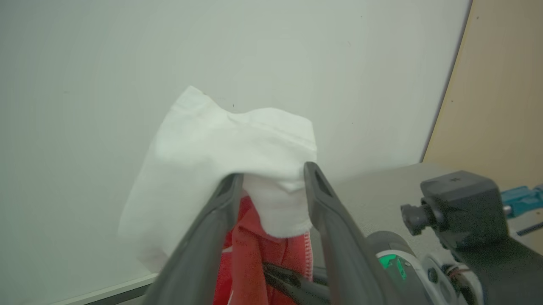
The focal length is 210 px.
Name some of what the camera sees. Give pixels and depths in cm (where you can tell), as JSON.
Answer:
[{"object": "white cloth", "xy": [229, 148]}, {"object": "pale wall", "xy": [106, 55], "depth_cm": 40.1}]

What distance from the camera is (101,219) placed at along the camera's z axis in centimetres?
48.7

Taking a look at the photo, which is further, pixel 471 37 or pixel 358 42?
pixel 471 37

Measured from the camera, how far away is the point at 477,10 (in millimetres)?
846

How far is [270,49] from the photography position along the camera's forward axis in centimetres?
58.9

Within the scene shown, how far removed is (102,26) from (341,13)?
0.681m

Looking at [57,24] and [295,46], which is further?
[295,46]

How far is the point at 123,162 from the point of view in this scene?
0.477 m

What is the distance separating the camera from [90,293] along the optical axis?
520 millimetres

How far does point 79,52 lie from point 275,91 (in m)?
0.468

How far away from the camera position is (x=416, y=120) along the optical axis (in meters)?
1.175

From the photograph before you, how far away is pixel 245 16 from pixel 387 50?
2.134ft

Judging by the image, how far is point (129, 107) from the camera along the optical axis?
0.452 metres

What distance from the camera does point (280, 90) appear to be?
25.49 inches

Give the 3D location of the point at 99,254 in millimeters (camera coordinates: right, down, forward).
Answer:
(-449, 241, 509)

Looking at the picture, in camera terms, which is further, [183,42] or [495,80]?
[495,80]

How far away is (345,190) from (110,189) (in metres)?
0.687

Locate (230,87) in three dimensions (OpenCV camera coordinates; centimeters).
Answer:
(-11.6, -20.3, 56.2)
